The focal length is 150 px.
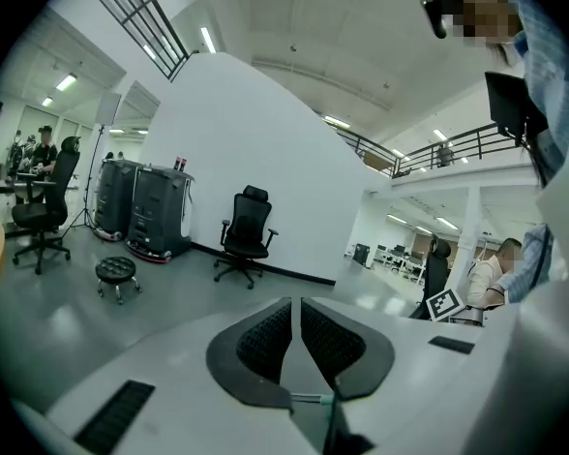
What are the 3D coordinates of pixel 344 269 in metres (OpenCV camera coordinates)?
(1.473, 1.036, 3.341)

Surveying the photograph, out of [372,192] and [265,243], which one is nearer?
[265,243]

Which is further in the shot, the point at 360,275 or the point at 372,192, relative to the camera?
the point at 372,192

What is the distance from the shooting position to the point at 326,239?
2160 mm

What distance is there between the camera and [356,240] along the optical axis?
15.812ft

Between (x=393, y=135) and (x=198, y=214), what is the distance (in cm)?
708.7

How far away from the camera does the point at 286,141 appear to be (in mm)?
1927

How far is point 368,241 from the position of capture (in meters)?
4.856

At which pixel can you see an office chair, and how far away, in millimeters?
(245,233), 1909 millimeters

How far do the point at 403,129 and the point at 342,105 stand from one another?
266.1 cm

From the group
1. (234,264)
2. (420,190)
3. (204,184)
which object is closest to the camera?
(234,264)

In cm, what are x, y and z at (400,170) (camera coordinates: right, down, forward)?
(355.3, -176.1, 361.7)

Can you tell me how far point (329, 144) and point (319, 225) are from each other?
1.231 m

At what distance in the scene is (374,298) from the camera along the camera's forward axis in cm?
211.1

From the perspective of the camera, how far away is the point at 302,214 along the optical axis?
6.845ft

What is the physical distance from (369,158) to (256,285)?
4.399 meters

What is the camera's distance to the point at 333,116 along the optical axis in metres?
5.684

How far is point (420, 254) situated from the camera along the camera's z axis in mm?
4496
